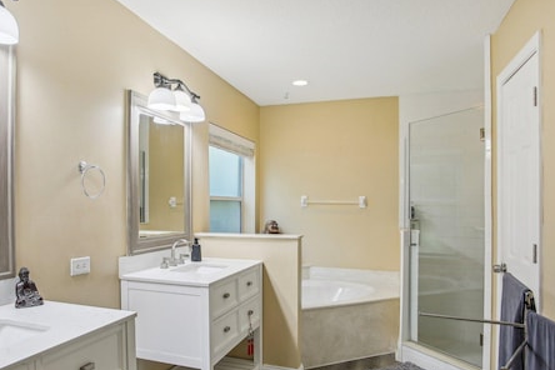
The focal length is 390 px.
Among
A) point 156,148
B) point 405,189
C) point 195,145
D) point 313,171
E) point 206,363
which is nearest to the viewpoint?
point 206,363

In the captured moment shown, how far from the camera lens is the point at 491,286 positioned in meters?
2.70

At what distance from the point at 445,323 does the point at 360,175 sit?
1.70 meters

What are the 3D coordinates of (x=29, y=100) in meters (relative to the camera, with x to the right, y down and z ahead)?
(-1.08, -0.37, 1.63)

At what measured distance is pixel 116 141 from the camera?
7.11ft

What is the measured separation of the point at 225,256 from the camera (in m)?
2.86

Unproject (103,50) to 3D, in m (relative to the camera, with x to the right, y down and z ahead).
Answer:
(-0.95, -0.73, 2.09)

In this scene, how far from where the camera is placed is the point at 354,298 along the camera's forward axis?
3855 mm

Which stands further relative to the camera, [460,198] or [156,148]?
[460,198]

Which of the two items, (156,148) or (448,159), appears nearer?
(156,148)

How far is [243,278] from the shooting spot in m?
2.48

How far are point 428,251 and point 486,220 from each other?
2.88 ft

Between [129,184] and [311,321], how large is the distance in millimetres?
1873

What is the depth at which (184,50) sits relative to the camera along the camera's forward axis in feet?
9.51

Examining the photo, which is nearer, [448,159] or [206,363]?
[206,363]

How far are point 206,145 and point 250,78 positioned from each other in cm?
78

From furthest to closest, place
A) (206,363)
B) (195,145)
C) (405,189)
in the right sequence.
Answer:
(405,189), (195,145), (206,363)

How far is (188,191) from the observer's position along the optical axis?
9.59 ft

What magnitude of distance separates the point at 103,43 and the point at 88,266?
120 centimetres

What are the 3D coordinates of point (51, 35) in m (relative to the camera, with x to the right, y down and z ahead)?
(-1.05, -0.69, 1.76)

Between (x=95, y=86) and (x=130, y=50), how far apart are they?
1.34ft

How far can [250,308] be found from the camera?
8.46 feet

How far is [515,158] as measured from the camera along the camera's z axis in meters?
2.34
